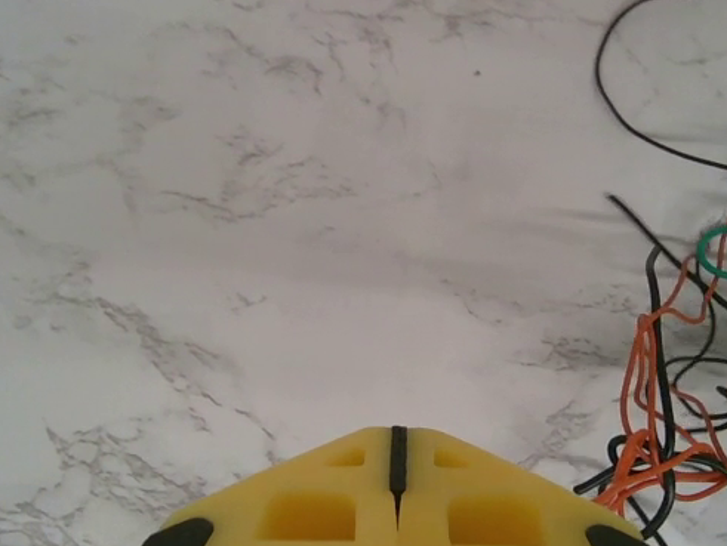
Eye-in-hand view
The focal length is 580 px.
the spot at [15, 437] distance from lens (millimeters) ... 244
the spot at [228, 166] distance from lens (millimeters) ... 250
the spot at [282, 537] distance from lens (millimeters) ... 74
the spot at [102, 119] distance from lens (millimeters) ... 257
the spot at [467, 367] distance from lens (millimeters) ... 231
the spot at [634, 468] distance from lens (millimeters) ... 217
